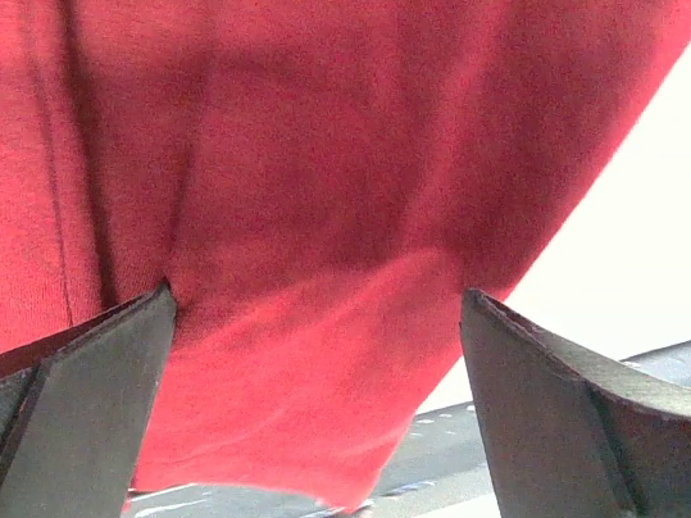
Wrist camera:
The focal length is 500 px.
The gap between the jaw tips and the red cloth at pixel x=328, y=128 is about 2in.
